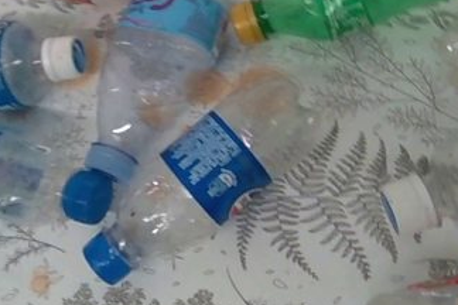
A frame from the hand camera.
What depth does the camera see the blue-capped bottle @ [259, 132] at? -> 0.311m.
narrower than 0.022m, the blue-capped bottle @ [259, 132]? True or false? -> False.
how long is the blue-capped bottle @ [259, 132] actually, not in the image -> around 0.150m
